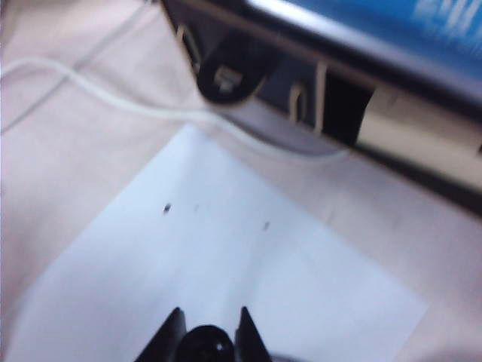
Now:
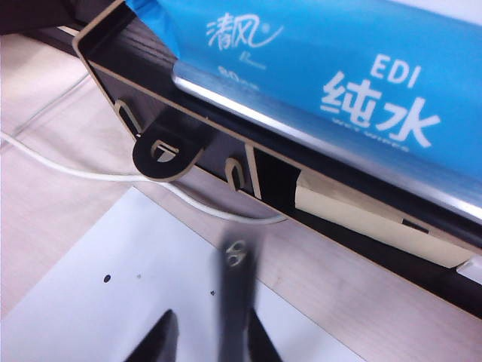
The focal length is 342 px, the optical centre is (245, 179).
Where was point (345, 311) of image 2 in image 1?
[401, 249]
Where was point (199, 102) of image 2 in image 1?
[270, 19]
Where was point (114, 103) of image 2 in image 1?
[176, 30]
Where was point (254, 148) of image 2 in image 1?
[328, 67]
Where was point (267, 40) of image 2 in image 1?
out of view
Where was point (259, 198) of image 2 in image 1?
[320, 129]
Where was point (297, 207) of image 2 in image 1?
[361, 137]
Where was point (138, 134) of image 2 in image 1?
[198, 64]
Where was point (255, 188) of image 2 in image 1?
[318, 119]
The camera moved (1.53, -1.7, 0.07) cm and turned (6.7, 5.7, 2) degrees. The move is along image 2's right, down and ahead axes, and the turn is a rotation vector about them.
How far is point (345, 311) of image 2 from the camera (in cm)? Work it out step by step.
Match in image 1: (401, 249)
Lens distortion: small
Without the rotation = (401, 249) rotated by (-6.7, -5.7, -2) degrees = (368, 283)
Disparity in y = 283 - 311 = -28 px
Pixels from centre = 283 - 179 = 104 px
Depth = (focal length * move down - pixels from centre * move ahead) / disparity = (342 * (-1.7) - 104 * 0.07) / (-28) = (-581.4 - 7.28) / (-28) = -588.68 / (-28) = 21.0 cm
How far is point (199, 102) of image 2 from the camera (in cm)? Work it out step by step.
Match in image 1: (270, 19)
Lens distortion: small
Without the rotation = (270, 19) rotated by (-6.7, -5.7, -2) degrees = (231, 65)
Disparity in y = 65 - 102 = -37 px
Pixels from centre = 65 - 179 = -114 px
Depth = (focal length * move down - pixels from centre * move ahead) / disparity = (342 * (-1.7) - (-114) * 0.07) / (-37) = (-581.4 - (-7.98)) / (-37) = -573.42 / (-37) = 15.5 cm
